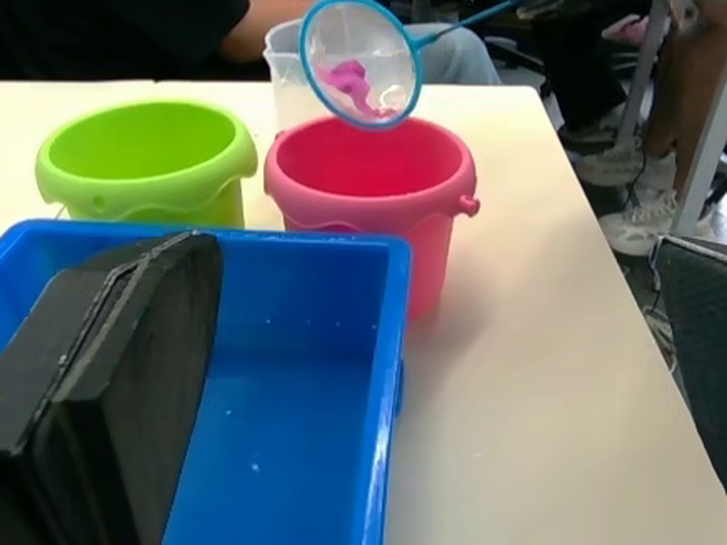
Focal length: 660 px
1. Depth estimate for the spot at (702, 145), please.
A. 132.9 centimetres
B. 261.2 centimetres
A.
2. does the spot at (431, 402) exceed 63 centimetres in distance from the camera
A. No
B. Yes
A.
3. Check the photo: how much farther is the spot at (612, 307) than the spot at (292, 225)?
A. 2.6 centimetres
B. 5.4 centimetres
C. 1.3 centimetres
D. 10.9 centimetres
B.
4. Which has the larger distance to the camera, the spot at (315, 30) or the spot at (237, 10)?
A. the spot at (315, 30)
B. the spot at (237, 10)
B.
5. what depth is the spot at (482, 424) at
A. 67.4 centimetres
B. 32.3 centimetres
B.
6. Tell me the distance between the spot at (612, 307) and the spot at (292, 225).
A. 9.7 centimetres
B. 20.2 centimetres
B.
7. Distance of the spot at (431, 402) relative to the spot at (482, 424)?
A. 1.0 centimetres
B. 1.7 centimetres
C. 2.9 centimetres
C.
